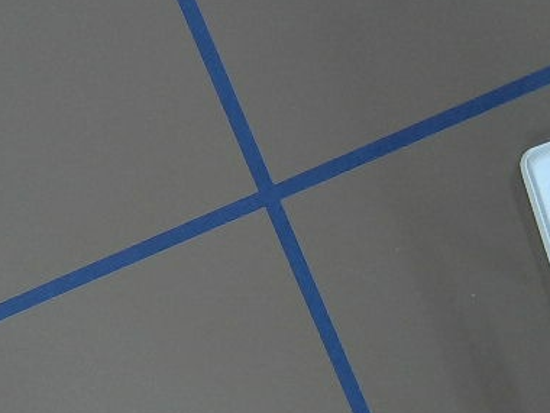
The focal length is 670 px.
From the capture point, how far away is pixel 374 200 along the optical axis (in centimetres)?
42.0

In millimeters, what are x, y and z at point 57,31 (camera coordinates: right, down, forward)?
(-133, -107, 409)

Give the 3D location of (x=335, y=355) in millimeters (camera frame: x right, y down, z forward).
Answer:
(38, 94, 421)

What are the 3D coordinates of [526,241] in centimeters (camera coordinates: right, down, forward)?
(15.4, 2.2, 42.5)

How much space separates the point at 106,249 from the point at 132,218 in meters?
0.026

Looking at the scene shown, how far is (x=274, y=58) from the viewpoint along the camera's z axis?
0.416m

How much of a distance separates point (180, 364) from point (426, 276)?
0.163 metres

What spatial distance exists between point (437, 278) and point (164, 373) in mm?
181

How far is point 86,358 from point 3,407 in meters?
0.063

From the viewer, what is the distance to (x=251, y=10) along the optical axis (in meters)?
0.415

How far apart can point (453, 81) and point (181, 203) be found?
0.180 meters

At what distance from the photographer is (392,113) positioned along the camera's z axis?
1.377 ft

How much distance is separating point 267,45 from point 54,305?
20.7 cm

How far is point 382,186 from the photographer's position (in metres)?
0.420

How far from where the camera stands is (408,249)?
1.384 feet

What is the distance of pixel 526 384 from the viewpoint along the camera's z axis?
0.427 m

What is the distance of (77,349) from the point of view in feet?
1.358

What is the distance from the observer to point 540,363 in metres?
0.427
